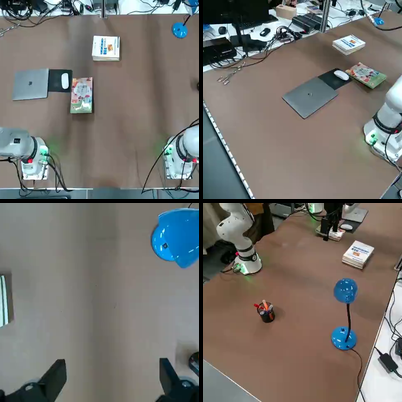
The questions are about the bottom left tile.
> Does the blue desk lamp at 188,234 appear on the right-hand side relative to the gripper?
yes
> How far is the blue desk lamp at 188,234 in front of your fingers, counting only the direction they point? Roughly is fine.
approximately 12 centimetres
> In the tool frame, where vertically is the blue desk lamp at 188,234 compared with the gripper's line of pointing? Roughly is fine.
15 centimetres up
